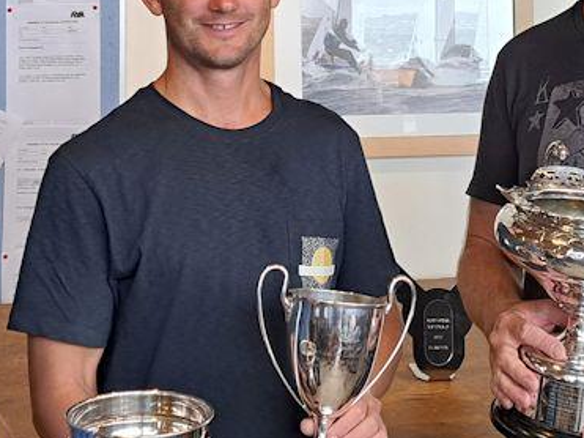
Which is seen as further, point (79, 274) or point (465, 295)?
point (465, 295)

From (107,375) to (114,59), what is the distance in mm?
1454

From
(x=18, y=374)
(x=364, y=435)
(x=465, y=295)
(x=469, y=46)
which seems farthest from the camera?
(x=469, y=46)

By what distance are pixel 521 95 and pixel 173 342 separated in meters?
0.73

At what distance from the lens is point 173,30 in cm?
160

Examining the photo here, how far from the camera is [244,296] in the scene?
5.08ft

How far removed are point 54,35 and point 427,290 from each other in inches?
48.3

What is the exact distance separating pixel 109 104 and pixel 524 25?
47.4 inches

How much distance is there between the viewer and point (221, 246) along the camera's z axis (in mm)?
1548

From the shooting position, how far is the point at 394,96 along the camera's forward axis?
9.66 ft

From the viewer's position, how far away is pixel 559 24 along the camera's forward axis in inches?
70.0

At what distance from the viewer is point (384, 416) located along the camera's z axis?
2179 mm

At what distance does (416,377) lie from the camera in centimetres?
244

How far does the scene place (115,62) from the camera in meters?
2.84

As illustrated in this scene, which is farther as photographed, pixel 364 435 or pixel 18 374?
pixel 18 374

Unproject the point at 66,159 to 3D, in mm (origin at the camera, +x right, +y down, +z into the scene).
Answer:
(-344, -90, 1561)

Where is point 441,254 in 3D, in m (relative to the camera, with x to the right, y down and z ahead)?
(0.44, 0.10, 3.09)

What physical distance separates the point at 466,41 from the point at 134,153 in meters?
1.63

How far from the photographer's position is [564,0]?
306cm

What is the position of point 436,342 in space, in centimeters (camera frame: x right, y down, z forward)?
(33, 28, 237)

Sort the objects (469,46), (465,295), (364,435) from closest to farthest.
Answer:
(364,435)
(465,295)
(469,46)

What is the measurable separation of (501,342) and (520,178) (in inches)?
12.7
